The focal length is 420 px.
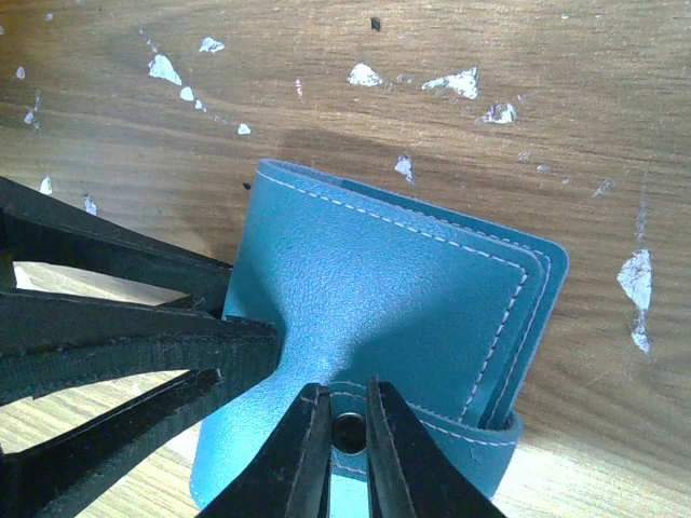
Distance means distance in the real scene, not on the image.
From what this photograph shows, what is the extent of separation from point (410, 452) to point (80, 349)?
0.185 ft

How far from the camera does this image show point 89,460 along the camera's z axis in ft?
0.290

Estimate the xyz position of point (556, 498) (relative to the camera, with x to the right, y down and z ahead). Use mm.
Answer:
(53, 60, 106)

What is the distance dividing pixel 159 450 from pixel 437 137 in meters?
0.147

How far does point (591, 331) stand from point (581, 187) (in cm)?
3.4

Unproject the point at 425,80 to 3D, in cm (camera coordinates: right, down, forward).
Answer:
(1.9, -4.4, 10.3)

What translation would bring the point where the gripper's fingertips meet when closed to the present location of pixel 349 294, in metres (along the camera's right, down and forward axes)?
(0.000, -0.025, 0.001)

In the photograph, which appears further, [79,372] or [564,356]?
[564,356]

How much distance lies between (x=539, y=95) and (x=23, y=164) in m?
0.181

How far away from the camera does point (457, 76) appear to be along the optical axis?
100 mm

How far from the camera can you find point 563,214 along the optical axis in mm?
96

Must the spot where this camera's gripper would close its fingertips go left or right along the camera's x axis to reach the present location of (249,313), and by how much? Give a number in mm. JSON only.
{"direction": "left", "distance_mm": 25}

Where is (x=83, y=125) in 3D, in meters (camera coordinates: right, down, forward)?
(-0.093, -0.047, 0.147)

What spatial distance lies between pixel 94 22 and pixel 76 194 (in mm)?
59

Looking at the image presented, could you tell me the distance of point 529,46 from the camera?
0.094 metres

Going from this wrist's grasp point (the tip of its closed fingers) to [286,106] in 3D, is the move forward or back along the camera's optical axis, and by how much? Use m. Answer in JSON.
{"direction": "forward", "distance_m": 0.022}

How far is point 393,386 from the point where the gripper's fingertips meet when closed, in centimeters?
1.1

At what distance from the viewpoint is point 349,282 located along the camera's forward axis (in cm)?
9.6

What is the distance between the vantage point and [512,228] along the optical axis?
0.329 feet

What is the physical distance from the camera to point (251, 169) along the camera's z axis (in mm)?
125

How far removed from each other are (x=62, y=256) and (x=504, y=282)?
0.330 ft

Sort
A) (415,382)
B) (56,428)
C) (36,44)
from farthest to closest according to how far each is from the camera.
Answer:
(56,428) → (36,44) → (415,382)

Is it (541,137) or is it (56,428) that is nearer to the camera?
(541,137)

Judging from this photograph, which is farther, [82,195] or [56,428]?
[56,428]

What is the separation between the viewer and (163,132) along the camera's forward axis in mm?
134

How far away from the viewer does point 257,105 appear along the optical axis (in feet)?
0.396

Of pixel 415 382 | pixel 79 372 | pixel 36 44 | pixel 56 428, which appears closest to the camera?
pixel 79 372
